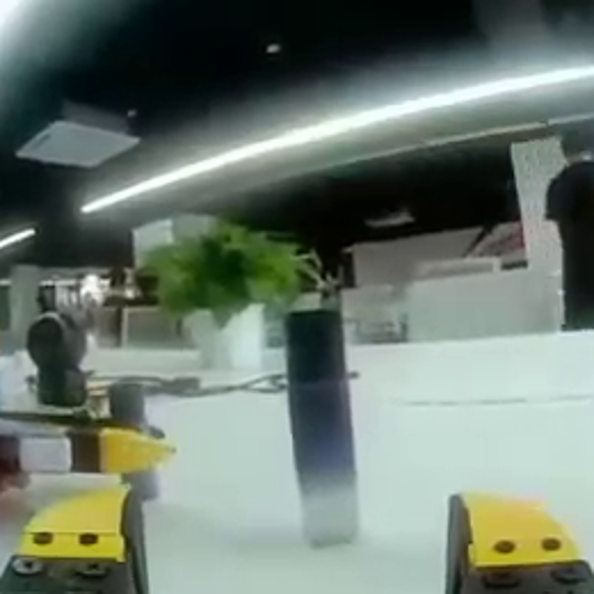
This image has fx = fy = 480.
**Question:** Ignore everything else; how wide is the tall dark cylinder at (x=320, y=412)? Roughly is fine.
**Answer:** About 3 centimetres across.

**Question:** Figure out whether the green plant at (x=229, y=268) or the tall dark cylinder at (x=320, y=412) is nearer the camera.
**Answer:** The tall dark cylinder, I think.

